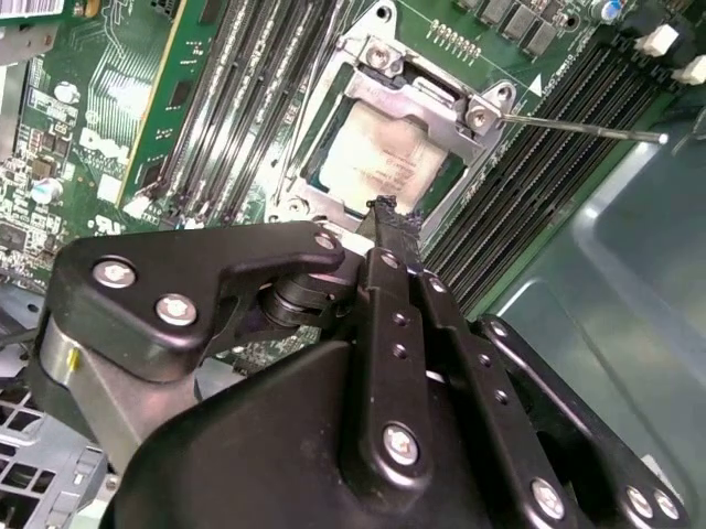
Checking: how far is pixel <418, 187> from my camera right now?
18.4 cm
How far from the camera would you say pixel <415, 274> is?
12.7 cm
Depth to pixel <329, 485>, please.
6.0 cm
Compute the depth of pixel <341, 83> in camera coordinates.
16.7 cm
How much distance separates the camera from pixel <220, 166>?
18.2 cm
